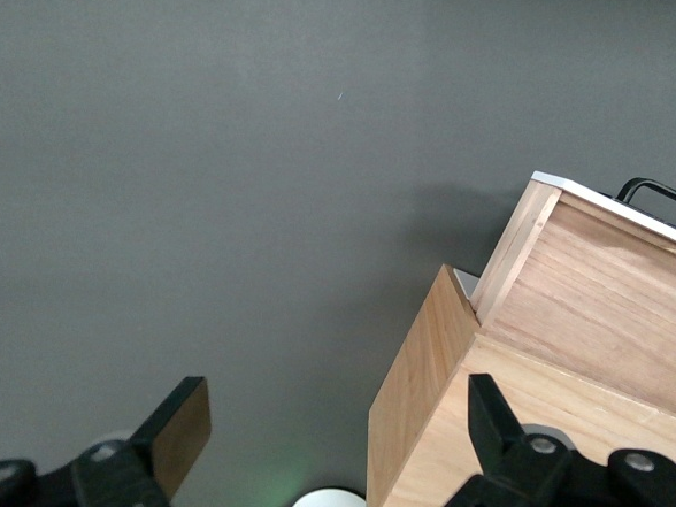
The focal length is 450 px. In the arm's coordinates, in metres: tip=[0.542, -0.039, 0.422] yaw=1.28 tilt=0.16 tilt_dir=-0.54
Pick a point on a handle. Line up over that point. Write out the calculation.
Handle: at (631, 187)
Going straight down, the gripper lands at: (372, 205)
Gap right in the picture ≈ 0.258 m
Gap up in the picture ≈ 0.037 m
Picture right, in the arm's axes = (cos(yaw), sin(yaw)) = (cos(1.28), sin(1.28)) = (0.287, 0.958)
Picture up, in the arm's axes = (-sin(yaw), cos(yaw)) = (-0.958, 0.287)
Move = gap right * picture right + gap up * picture up = 0.258 * (0.287, 0.958) + 0.037 * (-0.958, 0.287) = (0.039, 0.258) m
Target = tip + move = (0.542, -0.039) + (0.039, 0.258) = (0.581, 0.219) m
Distance to move = sqrt(0.039^2 + 0.258^2) = 0.261 m
Lined up before moving (within 0.02 m)? 0.261 >= 0.02, so no
